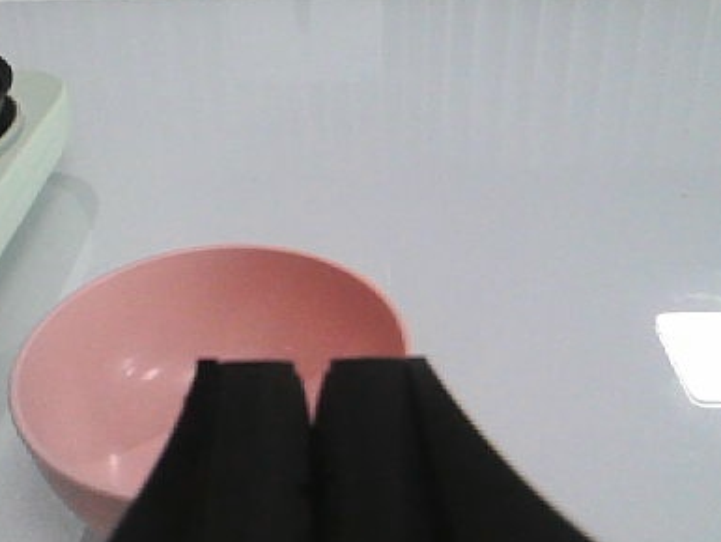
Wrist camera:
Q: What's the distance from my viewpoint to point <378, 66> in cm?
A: roughly 71.0 centimetres
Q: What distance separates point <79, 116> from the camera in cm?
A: roughly 63.0 centimetres
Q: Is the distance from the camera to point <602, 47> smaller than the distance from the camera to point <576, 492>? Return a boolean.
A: false
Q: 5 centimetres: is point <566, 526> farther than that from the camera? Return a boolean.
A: true
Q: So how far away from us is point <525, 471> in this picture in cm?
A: roughly 35.7 centimetres
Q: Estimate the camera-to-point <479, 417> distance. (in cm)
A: roughly 38.1 centimetres
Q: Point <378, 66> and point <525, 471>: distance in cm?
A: roughly 42.5 centimetres
